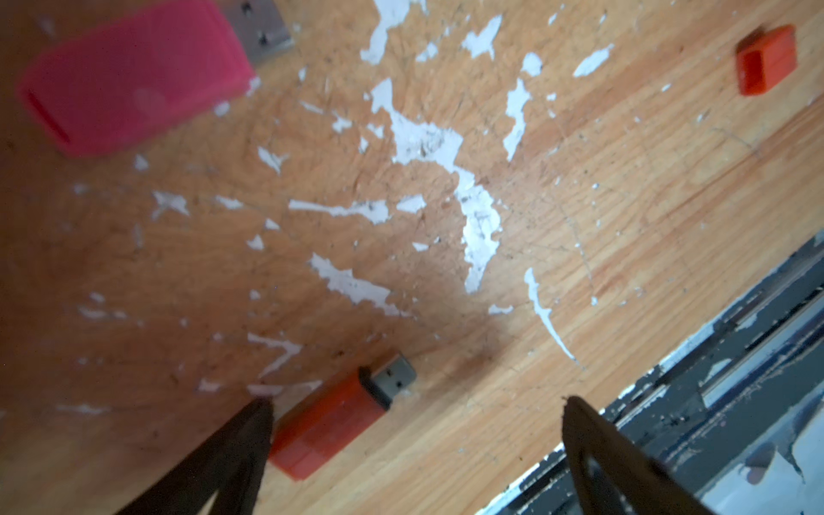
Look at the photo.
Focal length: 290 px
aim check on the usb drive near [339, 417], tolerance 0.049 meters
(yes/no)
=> yes
